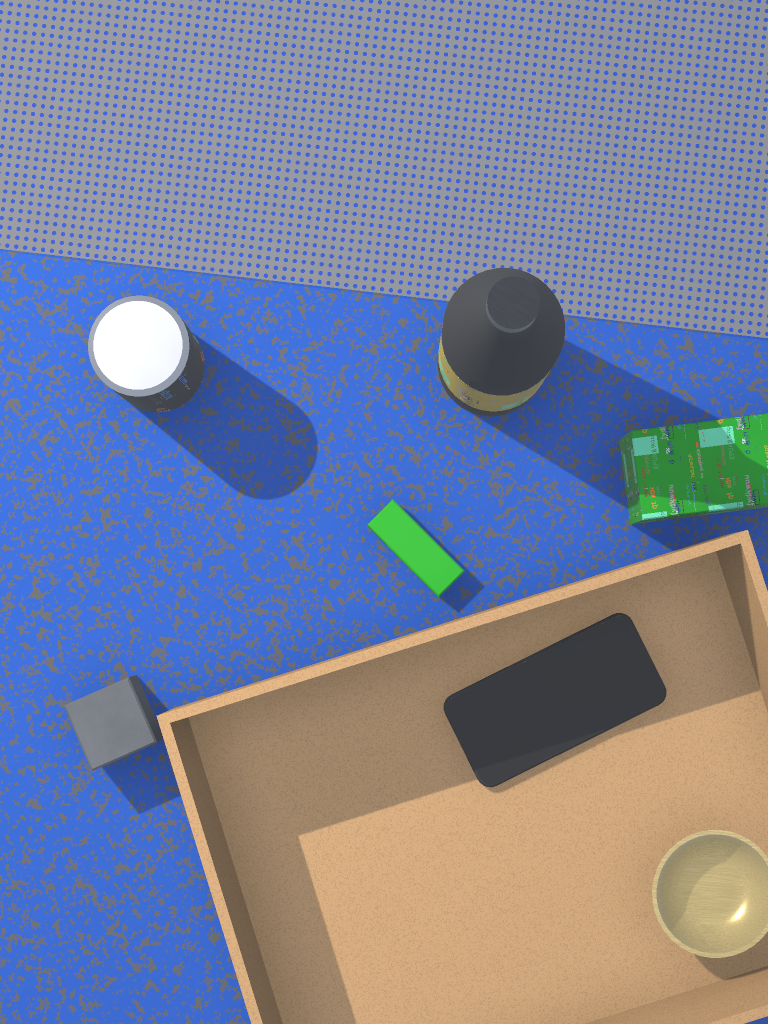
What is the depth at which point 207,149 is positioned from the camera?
2506mm

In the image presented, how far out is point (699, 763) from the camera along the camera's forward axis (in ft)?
5.04

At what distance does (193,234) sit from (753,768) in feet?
3.88

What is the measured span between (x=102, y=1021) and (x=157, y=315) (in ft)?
1.62

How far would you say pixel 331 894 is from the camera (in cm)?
153.4

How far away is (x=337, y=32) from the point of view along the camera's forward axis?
2512 millimetres

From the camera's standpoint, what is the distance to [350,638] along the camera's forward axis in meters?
1.54

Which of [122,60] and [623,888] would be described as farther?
[122,60]

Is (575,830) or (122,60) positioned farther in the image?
(122,60)

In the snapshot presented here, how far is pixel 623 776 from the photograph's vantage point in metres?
1.54

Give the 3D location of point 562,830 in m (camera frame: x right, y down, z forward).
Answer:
(0.124, 0.221, 1.535)

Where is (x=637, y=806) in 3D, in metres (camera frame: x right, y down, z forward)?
(0.176, 0.205, 1.536)

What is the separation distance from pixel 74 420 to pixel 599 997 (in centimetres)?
54.4

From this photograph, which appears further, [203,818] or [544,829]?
[544,829]

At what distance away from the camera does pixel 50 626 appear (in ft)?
5.08

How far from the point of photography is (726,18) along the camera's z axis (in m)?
2.51

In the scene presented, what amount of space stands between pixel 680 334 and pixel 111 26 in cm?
117.2
